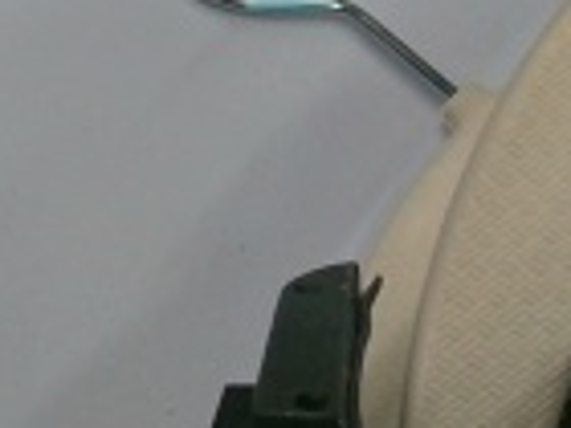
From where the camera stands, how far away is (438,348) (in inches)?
3.12

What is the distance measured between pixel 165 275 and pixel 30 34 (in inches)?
2.12

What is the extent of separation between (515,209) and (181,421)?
0.228ft

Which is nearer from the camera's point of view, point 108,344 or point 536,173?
point 536,173

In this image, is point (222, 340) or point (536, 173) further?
point (222, 340)

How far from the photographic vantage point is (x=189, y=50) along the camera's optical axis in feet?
0.52

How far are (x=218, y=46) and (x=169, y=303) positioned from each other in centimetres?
4.7

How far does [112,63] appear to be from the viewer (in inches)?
6.23

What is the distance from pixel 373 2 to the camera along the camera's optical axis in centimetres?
15.8

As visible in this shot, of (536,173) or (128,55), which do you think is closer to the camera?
(536,173)

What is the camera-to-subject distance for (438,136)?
144mm

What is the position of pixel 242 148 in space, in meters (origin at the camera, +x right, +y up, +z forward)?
(-0.007, 0.010, 0.148)

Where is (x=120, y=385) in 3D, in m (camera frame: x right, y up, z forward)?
(-0.024, -0.026, 0.132)

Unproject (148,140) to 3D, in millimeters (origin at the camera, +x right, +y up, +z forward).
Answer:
(-22, 12, 151)

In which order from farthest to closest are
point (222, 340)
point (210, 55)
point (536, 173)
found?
1. point (210, 55)
2. point (222, 340)
3. point (536, 173)

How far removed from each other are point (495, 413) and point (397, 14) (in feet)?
0.31

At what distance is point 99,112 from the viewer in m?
0.15

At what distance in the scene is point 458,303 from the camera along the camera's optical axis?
0.08 metres

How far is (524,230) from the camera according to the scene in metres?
0.08

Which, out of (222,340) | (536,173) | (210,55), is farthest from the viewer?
(210,55)

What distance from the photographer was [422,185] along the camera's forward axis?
0.14m

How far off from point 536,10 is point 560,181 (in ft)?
0.28
